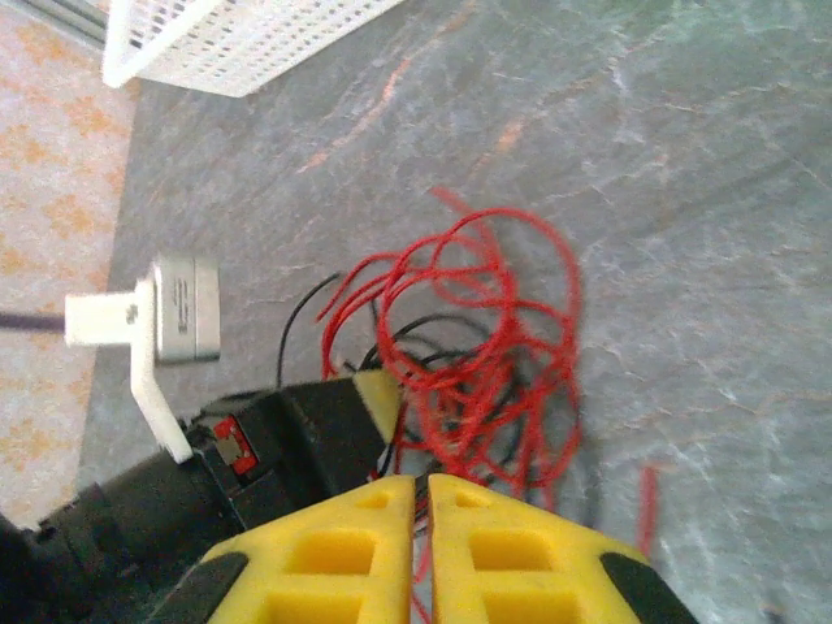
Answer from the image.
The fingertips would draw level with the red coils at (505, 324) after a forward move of 153 millimeters.
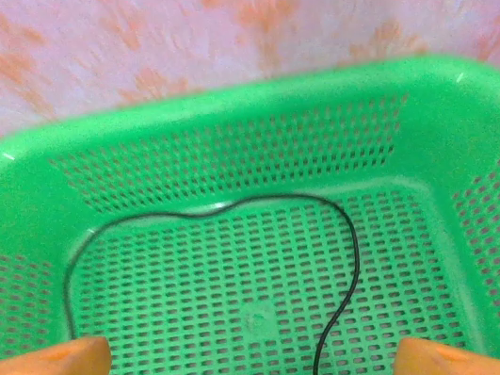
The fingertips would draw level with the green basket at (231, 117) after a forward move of 170 millimeters.
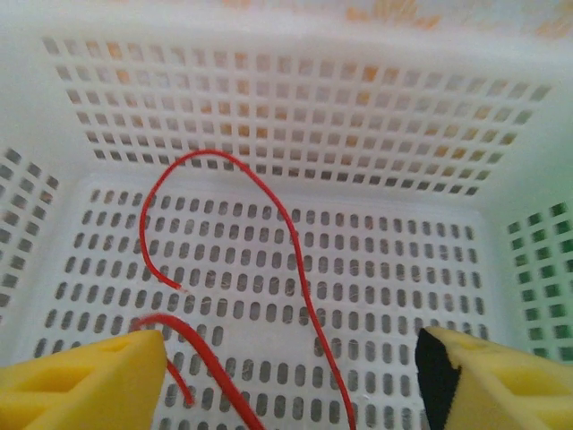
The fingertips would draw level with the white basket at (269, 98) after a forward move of 127 millimeters.
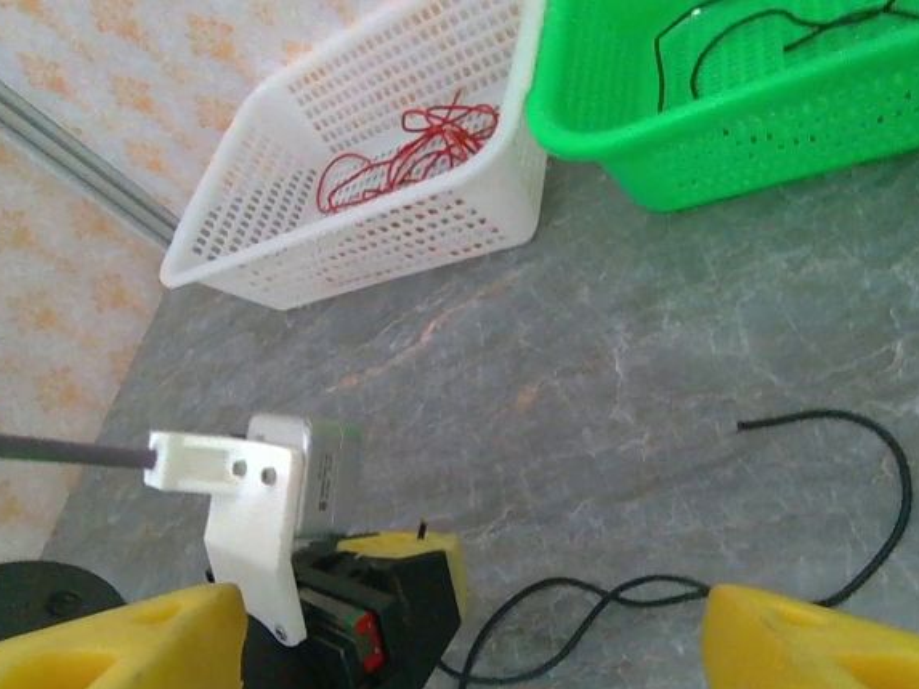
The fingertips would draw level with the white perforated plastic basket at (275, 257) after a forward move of 392 millimeters.
